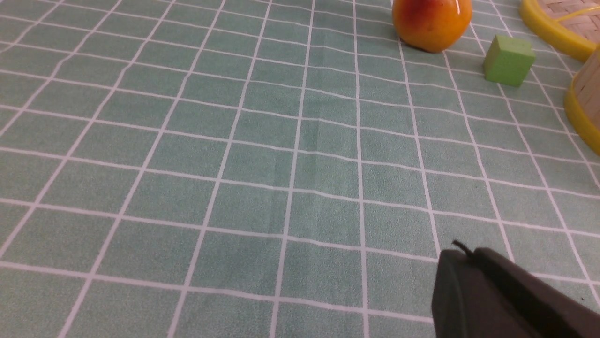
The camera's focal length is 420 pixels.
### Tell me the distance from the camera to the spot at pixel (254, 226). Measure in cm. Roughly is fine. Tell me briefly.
Close to 25 cm.

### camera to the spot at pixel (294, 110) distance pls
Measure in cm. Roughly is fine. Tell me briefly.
The spot at pixel (294, 110) sits about 34 cm away.

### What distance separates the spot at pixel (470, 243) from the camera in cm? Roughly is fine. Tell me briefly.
Depth: 27 cm.

